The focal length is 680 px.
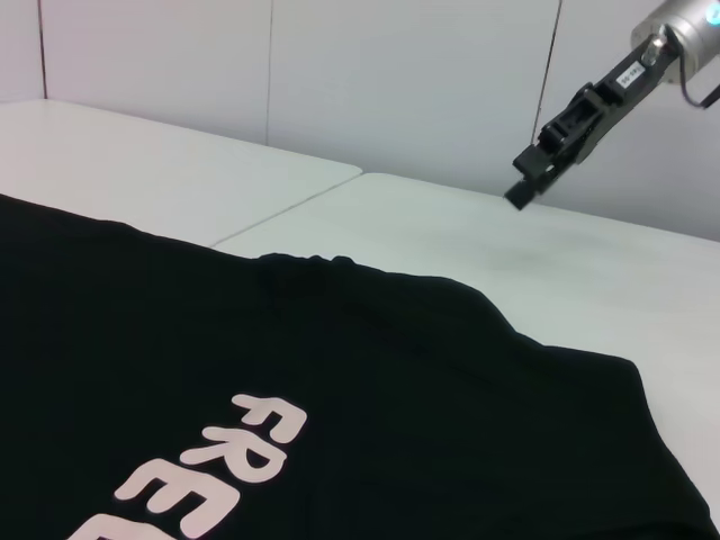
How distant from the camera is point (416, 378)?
0.430 metres

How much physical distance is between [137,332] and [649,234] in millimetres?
573

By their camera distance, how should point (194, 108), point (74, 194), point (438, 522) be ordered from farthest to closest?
point (194, 108), point (74, 194), point (438, 522)

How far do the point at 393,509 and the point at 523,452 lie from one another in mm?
89

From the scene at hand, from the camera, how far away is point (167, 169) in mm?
788

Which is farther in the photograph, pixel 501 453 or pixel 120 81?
pixel 120 81

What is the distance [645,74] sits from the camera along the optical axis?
0.541 meters

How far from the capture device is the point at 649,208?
2.678 feet

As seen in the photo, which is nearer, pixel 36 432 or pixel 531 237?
pixel 36 432

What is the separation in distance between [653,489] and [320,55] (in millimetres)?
684

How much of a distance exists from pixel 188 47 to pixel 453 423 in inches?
28.54

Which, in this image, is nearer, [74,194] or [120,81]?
[74,194]

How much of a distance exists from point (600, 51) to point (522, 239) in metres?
0.245

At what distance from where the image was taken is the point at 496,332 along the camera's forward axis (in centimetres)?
49.1

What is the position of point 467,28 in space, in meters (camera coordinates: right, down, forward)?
(0.135, -0.288, 0.810)

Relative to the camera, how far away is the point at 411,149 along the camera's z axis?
2.903ft

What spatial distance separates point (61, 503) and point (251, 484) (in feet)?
0.274

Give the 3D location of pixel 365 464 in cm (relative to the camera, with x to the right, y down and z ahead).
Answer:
(0.7, 9.7, 35.0)

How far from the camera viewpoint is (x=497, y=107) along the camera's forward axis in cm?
83.1

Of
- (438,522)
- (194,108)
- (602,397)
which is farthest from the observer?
(194,108)

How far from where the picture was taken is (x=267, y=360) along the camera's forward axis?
1.415 feet

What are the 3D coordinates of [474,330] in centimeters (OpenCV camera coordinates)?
(8.8, 4.1, 49.2)

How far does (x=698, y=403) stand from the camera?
0.442m
